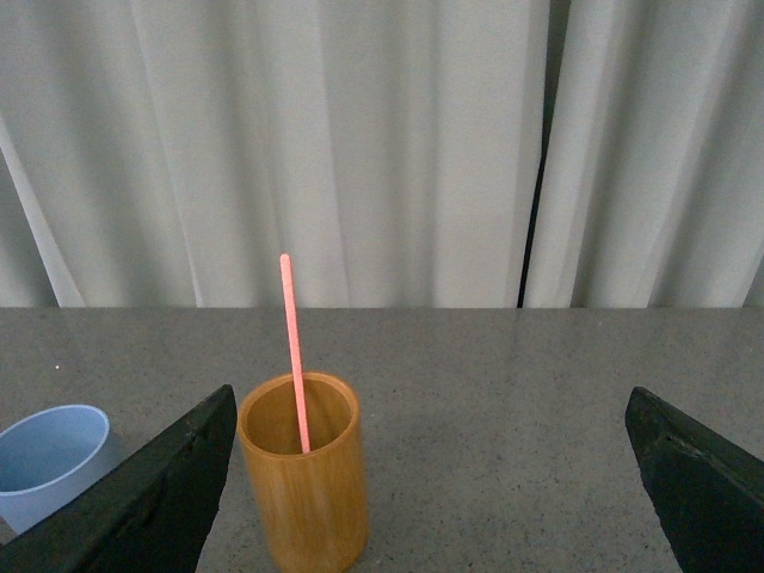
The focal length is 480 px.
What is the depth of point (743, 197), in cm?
57.6
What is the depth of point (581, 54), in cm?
50.1
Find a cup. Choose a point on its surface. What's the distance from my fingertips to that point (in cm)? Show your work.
Where the fingertips would meet: pixel (419, 399), depth ≈ 10.0 cm
Cup: pixel (308, 494), depth ≈ 28.7 cm
Forward = object depth - fingertip depth = 28.7 - 10.0 = 18.7 cm
Right of the fingertips ≈ -5.3 cm
Down from the fingertips ≈ 10.0 cm
Total distance = √(forward² + right² + down²) = √(18.7² + (-5.3)² + 10.0²) = 21.9 cm
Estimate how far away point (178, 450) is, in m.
0.08
